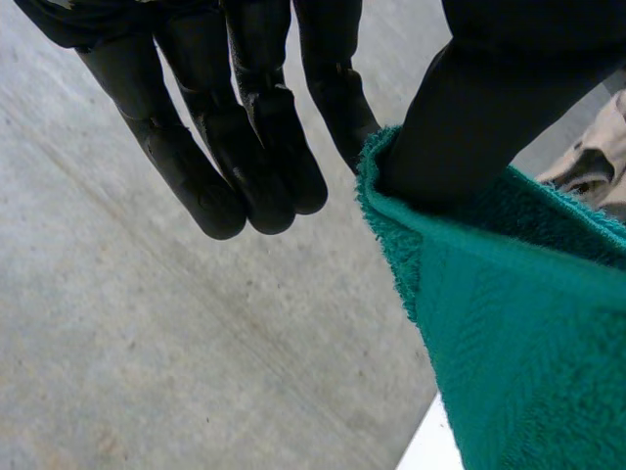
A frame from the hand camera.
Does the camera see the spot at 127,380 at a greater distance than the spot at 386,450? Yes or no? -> no
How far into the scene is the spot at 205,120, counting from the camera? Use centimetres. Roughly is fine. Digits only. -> 12
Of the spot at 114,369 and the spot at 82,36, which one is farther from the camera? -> spot at 114,369
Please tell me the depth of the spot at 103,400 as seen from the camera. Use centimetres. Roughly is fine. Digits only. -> 58
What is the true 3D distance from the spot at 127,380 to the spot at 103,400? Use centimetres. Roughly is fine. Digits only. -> 4
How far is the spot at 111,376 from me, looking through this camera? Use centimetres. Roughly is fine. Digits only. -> 59
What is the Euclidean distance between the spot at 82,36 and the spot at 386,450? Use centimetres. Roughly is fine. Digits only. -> 78
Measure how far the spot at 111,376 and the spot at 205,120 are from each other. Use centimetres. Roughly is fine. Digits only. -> 60
